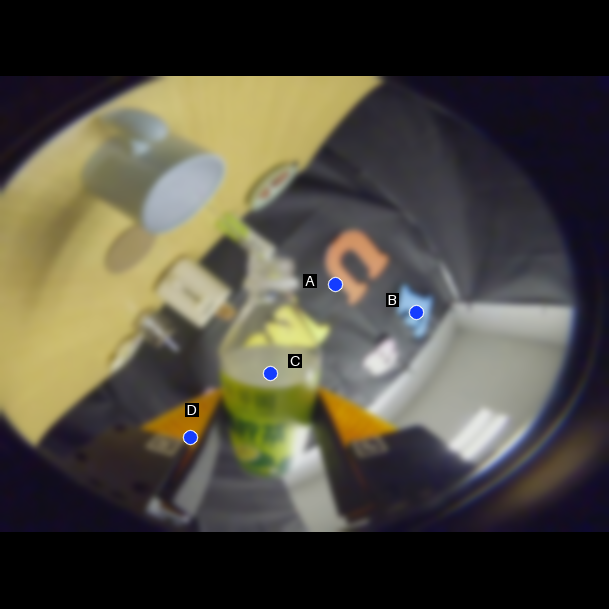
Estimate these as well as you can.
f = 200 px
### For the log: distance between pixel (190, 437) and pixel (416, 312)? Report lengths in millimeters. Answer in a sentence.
The vector from pixel (190, 437) to pixel (416, 312) has a length of 1257 mm.

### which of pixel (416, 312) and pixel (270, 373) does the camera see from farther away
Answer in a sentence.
Between pixel (270, 373) and pixel (416, 312), the one that lies farther from the camera is pixel (416, 312).

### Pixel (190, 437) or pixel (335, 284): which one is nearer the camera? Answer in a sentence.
Of pixel (335, 284) and pixel (190, 437), the one nearer the lens is pixel (190, 437).

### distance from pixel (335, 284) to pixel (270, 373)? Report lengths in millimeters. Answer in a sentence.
Pixel (270, 373) lies at a distance from pixel (335, 284) of about 780 mm.

